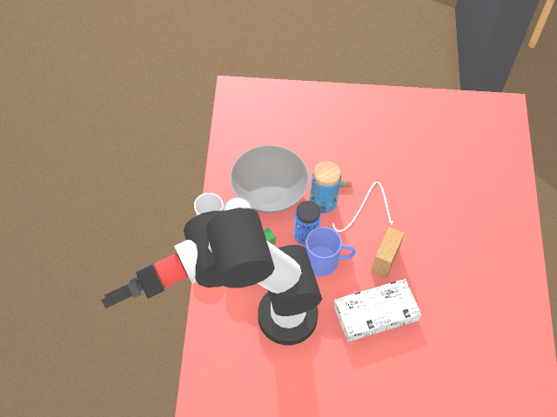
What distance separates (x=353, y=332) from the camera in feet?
6.03

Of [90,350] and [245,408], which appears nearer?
[245,408]

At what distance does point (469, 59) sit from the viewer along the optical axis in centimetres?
306.0

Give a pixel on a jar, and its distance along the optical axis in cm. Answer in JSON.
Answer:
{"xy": [305, 220], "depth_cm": 188.6}

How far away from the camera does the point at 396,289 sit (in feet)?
6.21

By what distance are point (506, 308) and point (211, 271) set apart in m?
0.76

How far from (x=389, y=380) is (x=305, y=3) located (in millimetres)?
2013

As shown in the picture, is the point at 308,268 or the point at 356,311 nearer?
the point at 308,268

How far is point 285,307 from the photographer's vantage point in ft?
5.53

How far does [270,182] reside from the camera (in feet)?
6.79

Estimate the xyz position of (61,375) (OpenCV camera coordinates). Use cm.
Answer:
(-68.0, 52.5, 258.3)

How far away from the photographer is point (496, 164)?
211.9 cm

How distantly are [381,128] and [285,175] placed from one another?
0.30 metres

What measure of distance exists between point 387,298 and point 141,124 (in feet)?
4.96

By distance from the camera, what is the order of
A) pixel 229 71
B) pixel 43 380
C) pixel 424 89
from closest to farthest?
pixel 424 89
pixel 43 380
pixel 229 71

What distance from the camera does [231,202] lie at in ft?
6.24

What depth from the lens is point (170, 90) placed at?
124.54 inches

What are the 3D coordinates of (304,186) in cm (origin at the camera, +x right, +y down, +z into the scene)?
(6.3, -5.4, 201.9)
